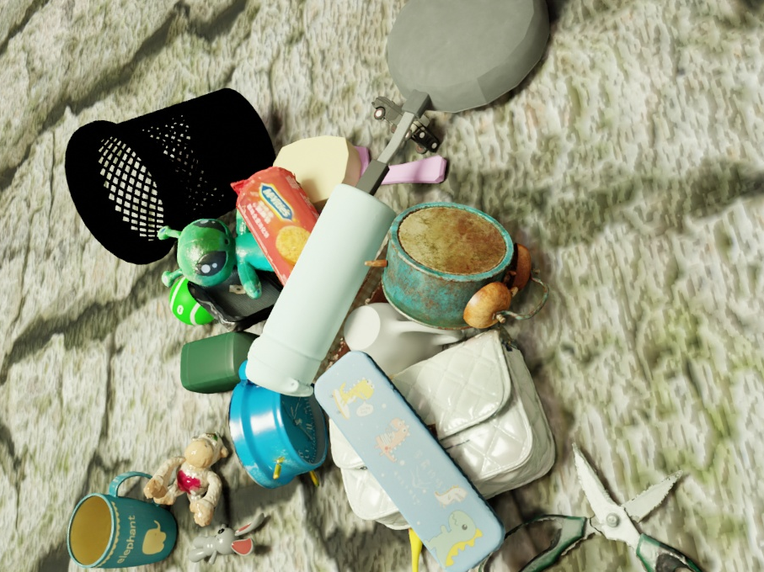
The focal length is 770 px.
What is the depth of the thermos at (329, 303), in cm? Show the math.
Edge pixels: (365, 192), (271, 390)
Actual size parallel to the image plane ≈ 21.0 cm
Apparent size = sqrt((365 - 271)^2 + (390 - 192)^2) = 219 px
Distance from the camera = focal length * actual size / apparent size = 770 * 21.0 / 219 = 73.8 cm
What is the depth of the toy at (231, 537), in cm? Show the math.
Edge pixels: (192, 543), (264, 519)
Actual size parallel to the image plane ≈ 8.6 cm
Apparent size = sqrt((264 - 192)^2 + (543 - 519)^2) = 76 px
Distance from the camera = focal length * actual size / apparent size = 770 * 8.6 / 76 = 87.1 cm
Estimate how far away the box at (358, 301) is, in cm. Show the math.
Edge pixels: (389, 233), (318, 377)
Actual size parallel to the image plane ≈ 17.1 cm
Apparent size = sqrt((389 - 318)^2 + (377 - 233)^2) = 161 px
Distance from the camera = focal length * actual size / apparent size = 770 * 17.1 / 161 = 81.8 cm
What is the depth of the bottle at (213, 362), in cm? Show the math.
Edge pixels: (180, 358), (247, 358)
Actual size parallel to the image plane ≈ 7.8 cm
Apparent size = 247 - 180 = 67 px
Distance from the camera = focal length * actual size / apparent size = 770 * 7.8 / 67 = 89.6 cm
